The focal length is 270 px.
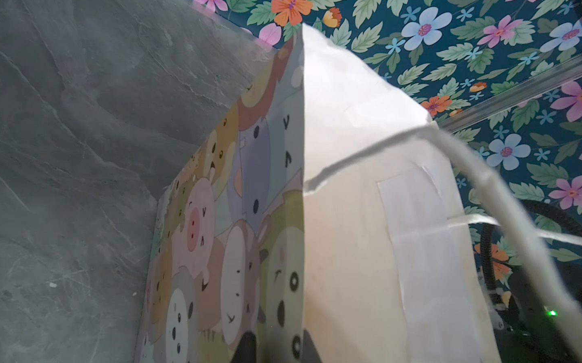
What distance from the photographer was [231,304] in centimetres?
12.1

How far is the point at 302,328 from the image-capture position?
7.8 centimetres

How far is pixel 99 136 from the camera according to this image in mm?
300

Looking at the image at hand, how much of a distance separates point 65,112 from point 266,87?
0.280 m

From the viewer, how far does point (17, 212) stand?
23.7 centimetres

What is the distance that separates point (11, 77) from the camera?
0.873ft

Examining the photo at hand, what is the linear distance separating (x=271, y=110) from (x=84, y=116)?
11.16 inches

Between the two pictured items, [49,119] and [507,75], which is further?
[507,75]

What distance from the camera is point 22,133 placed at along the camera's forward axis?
257 mm

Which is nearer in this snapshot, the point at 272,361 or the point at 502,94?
the point at 272,361

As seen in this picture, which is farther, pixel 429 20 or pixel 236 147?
pixel 429 20

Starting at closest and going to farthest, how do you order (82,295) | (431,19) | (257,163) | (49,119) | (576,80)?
1. (257,163)
2. (82,295)
3. (49,119)
4. (431,19)
5. (576,80)

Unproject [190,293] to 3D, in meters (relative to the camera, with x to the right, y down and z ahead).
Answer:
(-0.063, 0.066, 0.165)

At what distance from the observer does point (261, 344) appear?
93 millimetres

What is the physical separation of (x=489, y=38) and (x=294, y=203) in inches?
27.15

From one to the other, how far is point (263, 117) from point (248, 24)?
0.459 metres

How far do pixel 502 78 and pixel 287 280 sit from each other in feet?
2.727

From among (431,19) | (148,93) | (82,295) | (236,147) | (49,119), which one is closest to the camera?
(236,147)

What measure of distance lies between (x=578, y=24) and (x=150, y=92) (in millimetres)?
792

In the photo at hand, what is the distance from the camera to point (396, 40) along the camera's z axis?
56.5cm

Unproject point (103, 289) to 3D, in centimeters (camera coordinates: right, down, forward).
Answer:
(-18.7, 10.1, 25.9)

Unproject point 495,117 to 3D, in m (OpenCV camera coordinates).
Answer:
(0.548, -0.161, 0.755)

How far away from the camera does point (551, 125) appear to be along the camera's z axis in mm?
663
